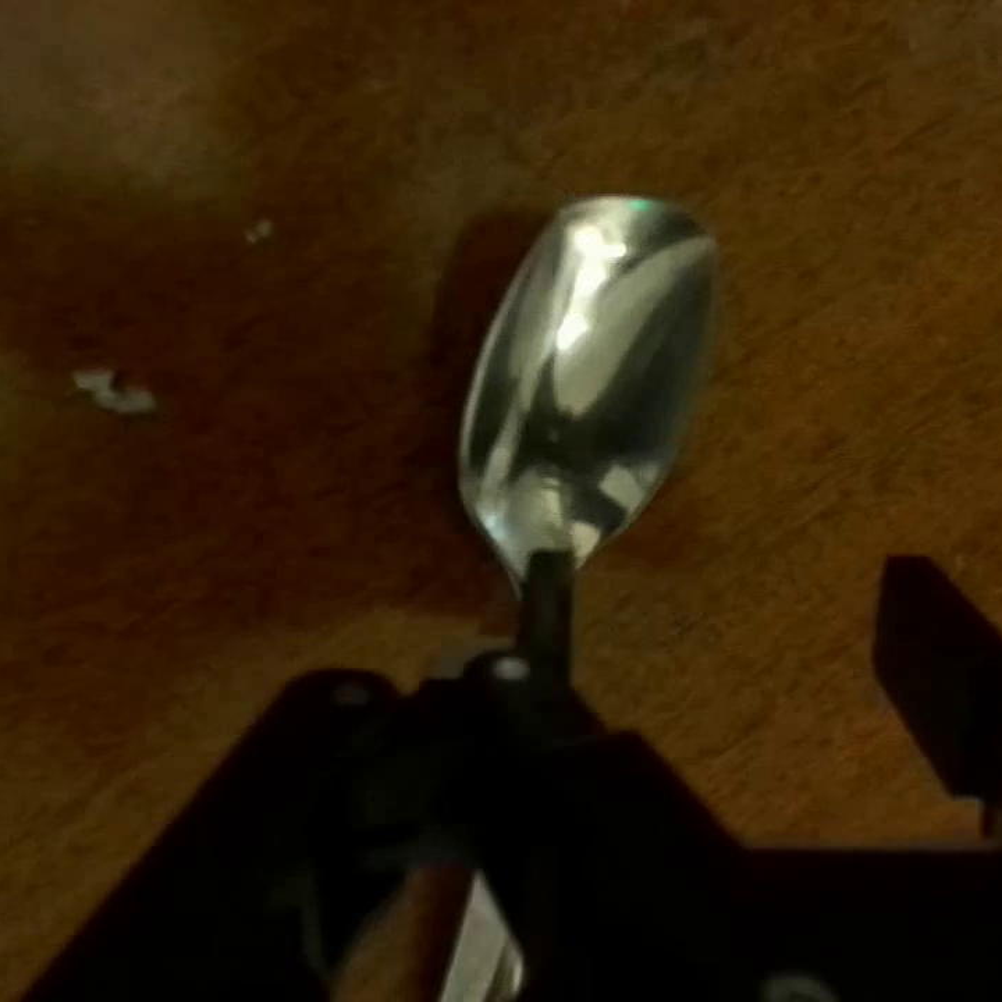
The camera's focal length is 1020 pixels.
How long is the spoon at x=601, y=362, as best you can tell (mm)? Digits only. 69
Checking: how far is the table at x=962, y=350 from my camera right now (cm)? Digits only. 20.5
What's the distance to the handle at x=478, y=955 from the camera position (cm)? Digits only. 18.9
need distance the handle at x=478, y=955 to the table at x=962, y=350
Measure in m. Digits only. 0.151
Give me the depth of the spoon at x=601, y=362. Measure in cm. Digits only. 16.9
